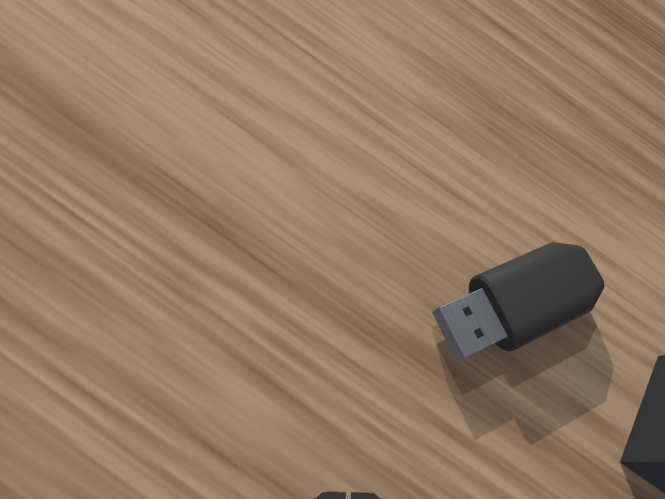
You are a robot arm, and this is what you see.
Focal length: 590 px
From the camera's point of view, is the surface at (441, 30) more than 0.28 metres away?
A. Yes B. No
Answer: B
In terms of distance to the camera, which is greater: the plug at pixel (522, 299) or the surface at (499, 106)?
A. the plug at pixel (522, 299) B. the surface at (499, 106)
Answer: B
